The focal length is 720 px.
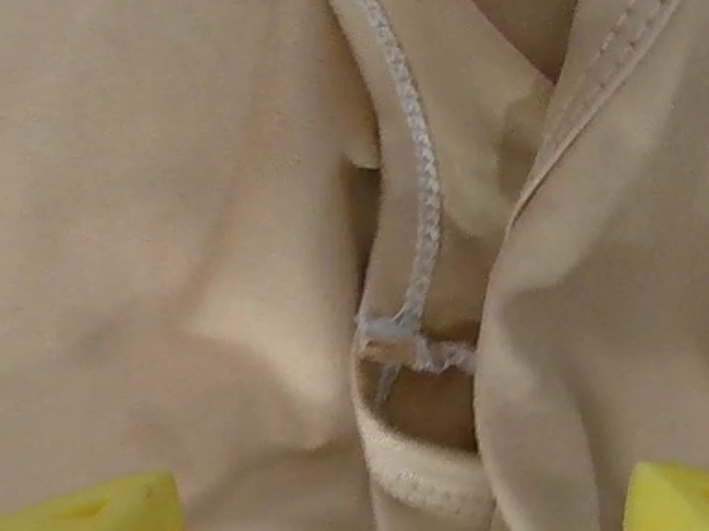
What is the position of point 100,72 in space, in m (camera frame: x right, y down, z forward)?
(-0.045, -0.034, 0.129)

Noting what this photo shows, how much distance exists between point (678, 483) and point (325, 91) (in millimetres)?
80

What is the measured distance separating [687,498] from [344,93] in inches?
3.15

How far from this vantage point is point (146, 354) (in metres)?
0.14

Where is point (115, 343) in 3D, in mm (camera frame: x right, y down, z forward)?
(-46, 15, 144)

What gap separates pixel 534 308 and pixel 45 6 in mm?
101

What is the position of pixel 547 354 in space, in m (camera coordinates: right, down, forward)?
(0.032, 0.015, 0.118)

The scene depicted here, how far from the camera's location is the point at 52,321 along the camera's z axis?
14.3 centimetres

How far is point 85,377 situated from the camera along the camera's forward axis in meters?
0.15

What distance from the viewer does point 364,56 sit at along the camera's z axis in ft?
0.38

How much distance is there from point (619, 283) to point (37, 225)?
106 millimetres

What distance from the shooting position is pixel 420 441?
122 millimetres

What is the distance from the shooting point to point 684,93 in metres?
0.11

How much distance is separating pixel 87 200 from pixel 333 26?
5.6 cm

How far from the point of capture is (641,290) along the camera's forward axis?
12.3cm

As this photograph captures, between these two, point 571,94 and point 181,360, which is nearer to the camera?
point 571,94

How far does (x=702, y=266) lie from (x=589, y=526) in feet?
0.16

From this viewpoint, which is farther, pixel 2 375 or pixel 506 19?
pixel 2 375

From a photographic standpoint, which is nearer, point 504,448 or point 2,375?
point 504,448

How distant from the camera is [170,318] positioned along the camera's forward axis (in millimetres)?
141

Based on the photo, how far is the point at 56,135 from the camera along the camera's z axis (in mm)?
132
